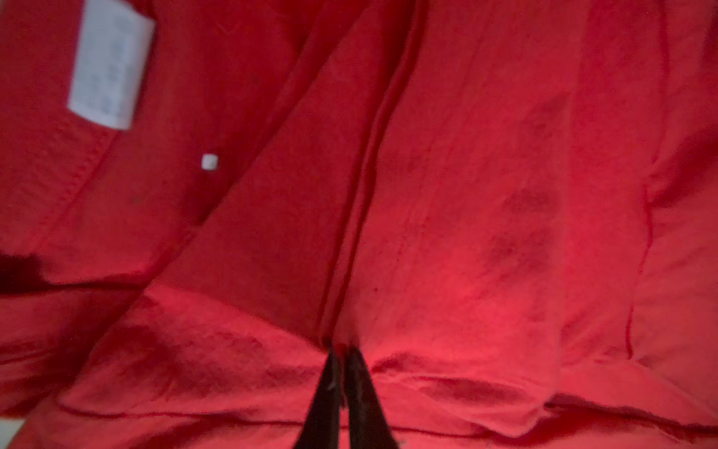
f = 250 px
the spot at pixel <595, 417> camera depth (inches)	6.0
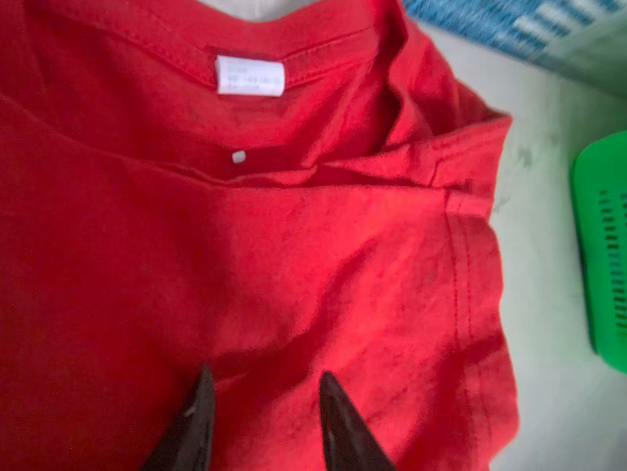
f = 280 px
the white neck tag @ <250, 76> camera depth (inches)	4.1
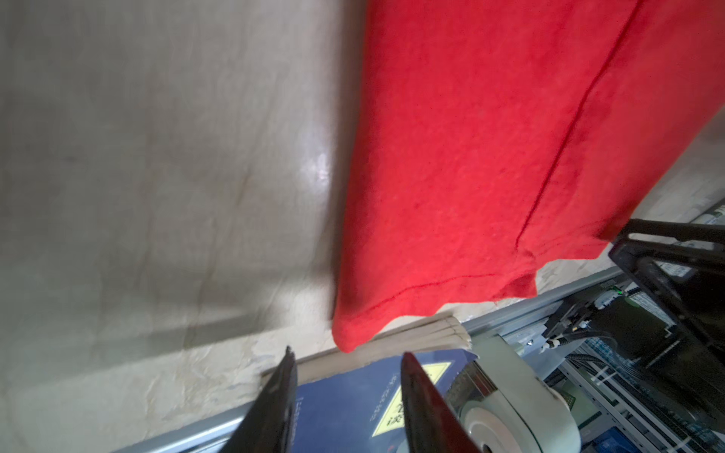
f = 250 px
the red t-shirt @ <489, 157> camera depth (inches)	3.5
